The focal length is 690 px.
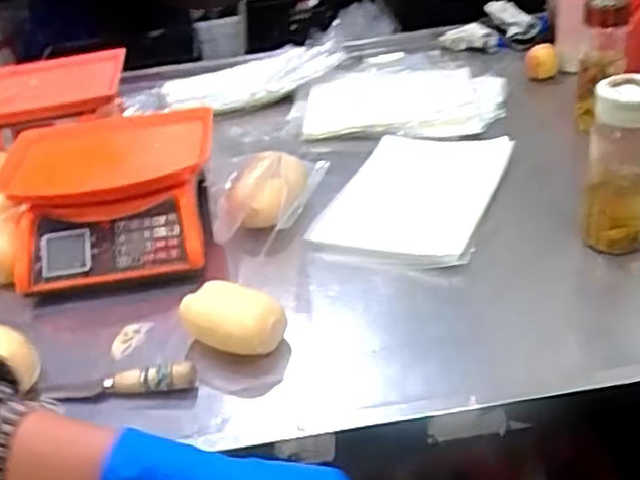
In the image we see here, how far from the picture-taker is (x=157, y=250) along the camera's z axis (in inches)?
34.74

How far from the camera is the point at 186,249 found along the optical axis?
87.7 centimetres

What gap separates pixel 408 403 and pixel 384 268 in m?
0.246

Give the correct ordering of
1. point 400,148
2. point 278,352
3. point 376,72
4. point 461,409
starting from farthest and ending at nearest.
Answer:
point 376,72
point 400,148
point 278,352
point 461,409

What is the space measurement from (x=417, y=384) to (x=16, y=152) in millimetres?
721

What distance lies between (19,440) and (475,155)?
861 mm

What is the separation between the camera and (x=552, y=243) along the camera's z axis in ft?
2.846

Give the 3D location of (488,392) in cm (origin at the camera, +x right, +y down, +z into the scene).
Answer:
(15.4, 13.9, 62.7)

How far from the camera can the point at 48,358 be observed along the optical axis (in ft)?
2.826

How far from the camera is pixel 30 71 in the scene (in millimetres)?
1232

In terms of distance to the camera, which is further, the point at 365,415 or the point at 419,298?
the point at 419,298

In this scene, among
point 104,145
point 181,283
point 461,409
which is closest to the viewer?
point 461,409

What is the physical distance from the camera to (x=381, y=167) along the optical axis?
1.172 m

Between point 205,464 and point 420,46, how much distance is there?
129.2 cm

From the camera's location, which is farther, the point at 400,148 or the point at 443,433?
the point at 400,148

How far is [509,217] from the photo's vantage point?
2.961ft

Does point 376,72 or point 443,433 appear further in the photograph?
point 376,72

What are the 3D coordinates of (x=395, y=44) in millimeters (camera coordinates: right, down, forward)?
(164, -427, 1508)

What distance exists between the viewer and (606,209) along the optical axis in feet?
2.721

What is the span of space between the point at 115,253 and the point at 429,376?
0.427m

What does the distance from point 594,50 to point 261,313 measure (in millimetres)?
676

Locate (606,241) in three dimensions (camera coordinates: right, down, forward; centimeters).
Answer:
(34.3, 0.1, 82.3)

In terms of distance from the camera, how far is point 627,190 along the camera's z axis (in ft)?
2.690
